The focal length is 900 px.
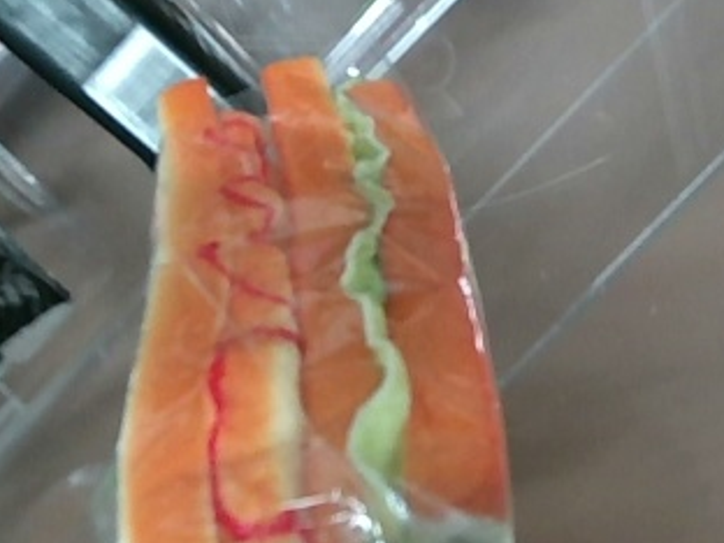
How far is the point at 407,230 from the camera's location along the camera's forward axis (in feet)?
0.481

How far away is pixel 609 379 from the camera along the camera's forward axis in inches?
14.38

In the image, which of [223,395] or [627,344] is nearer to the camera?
[223,395]

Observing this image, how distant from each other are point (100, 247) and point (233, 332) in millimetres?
236

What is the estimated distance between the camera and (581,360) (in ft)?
1.193

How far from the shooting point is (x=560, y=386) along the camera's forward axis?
0.366 meters

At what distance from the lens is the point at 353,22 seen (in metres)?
0.332

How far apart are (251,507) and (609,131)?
0.271m

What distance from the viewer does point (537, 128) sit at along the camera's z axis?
34.4 centimetres

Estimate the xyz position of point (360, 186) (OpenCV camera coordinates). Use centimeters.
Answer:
(0.0, -1.5, 15.3)

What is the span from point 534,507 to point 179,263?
276 millimetres

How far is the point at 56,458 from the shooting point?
36.4 cm

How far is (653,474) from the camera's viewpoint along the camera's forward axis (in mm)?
374

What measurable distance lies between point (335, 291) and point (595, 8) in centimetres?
24.4

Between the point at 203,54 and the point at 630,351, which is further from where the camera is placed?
the point at 630,351

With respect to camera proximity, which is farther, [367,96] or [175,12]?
[175,12]

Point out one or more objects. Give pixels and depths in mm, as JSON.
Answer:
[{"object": "sandwich", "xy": [312, 393], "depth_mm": 120}]

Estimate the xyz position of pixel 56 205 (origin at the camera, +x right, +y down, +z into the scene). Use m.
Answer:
(-0.115, -0.025, 0.344)
